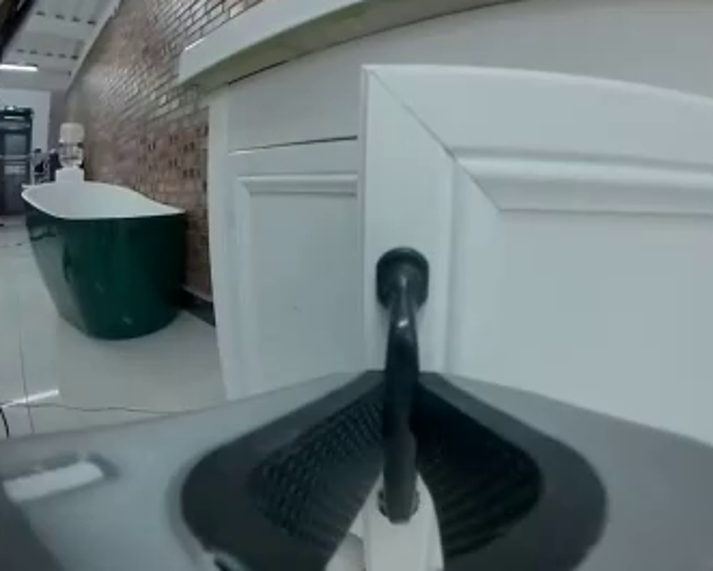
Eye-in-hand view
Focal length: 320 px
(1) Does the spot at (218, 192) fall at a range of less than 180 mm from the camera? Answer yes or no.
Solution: no
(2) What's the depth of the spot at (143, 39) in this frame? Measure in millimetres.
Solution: approx. 1607 mm
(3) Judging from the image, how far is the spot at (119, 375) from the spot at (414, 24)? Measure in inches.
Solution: approx. 52.7 in
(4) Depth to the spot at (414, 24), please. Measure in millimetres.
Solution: approx. 198 mm
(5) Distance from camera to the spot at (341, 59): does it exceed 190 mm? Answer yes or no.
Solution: yes
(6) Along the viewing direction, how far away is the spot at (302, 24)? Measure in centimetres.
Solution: approx. 21.9 cm
